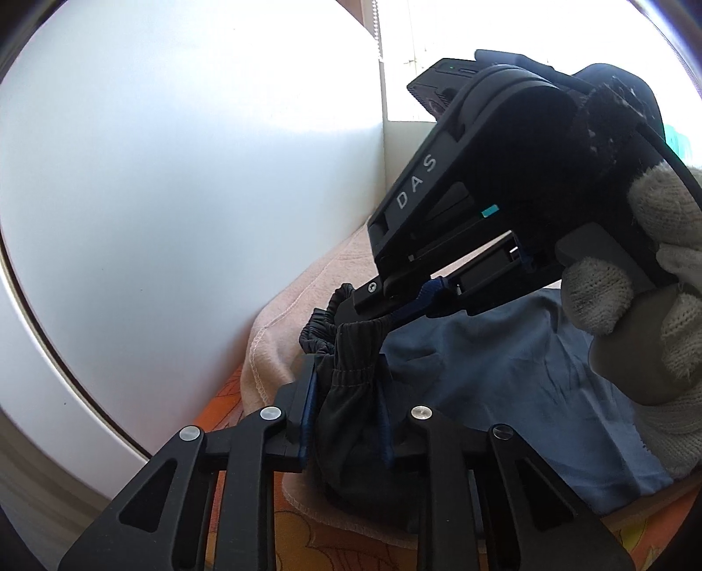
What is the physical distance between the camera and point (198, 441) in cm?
5.8

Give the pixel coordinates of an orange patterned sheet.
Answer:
(351,549)

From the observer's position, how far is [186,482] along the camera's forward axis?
1.69 inches

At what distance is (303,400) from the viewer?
80 millimetres

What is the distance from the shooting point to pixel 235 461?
0.053 meters

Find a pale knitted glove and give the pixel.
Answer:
(597, 296)
